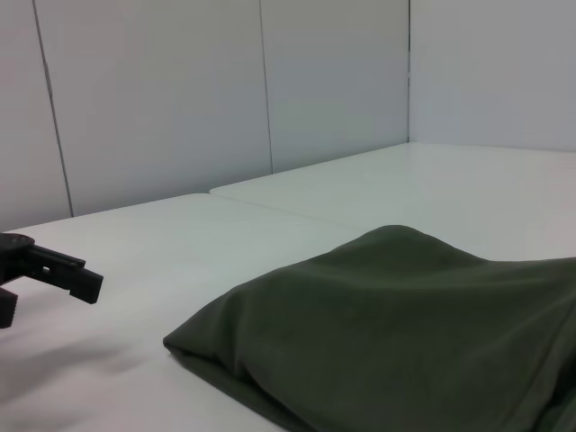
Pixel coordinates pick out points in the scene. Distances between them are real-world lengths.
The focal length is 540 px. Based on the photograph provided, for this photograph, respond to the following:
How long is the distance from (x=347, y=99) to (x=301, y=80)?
132 mm

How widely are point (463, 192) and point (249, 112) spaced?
444 mm

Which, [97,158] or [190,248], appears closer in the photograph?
[190,248]

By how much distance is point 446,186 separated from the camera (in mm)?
856

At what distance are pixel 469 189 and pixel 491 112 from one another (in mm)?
393

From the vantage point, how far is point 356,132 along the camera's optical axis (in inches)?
48.37

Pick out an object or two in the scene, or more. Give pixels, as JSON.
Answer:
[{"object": "shirt", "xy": [405, 333]}]

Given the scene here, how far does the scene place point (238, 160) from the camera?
3.463ft

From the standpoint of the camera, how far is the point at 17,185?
2.699 feet

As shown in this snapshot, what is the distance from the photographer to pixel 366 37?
46.63 inches

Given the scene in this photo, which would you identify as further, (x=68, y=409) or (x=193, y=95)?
(x=193, y=95)

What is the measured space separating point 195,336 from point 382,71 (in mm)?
974

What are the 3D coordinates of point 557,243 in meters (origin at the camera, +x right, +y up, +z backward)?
(0.275, -0.027, -0.573)

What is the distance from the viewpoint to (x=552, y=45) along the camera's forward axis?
3.365 ft

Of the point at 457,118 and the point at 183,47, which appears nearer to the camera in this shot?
the point at 183,47

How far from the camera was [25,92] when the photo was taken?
80.9 centimetres

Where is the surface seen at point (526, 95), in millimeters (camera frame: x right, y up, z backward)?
(460, 241, -1088)

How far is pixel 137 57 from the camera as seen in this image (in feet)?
2.954
